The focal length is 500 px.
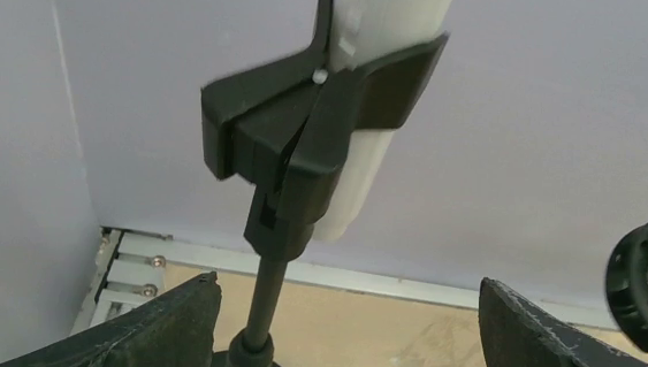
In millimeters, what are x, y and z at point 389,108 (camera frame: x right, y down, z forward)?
(21, -24, 157)

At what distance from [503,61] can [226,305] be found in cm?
29.2

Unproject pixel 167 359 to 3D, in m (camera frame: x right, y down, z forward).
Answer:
(-0.035, 0.040, 0.113)

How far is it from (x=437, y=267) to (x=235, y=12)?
0.981ft

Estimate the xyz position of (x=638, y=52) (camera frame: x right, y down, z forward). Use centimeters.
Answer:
(20.0, -8.4, 29.8)

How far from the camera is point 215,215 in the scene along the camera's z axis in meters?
0.443

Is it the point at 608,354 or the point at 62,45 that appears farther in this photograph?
the point at 62,45

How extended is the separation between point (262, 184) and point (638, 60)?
288mm

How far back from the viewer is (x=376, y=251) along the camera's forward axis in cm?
46.3

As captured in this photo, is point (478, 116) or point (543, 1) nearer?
point (543, 1)

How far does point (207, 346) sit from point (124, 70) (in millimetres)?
252

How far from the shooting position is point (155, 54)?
331mm

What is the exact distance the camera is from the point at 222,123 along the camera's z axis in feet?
0.404

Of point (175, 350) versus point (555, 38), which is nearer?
point (175, 350)

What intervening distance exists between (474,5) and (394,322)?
283mm

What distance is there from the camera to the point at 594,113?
334mm

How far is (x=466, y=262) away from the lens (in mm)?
469

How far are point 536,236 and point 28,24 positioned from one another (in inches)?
15.99

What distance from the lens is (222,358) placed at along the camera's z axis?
1.249ft

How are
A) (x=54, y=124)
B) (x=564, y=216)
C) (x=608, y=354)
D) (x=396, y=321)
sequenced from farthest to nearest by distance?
(x=396, y=321)
(x=564, y=216)
(x=54, y=124)
(x=608, y=354)

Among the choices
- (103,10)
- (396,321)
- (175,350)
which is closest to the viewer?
(175,350)

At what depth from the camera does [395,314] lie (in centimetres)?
45.2

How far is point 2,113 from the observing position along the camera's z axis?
0.277 m
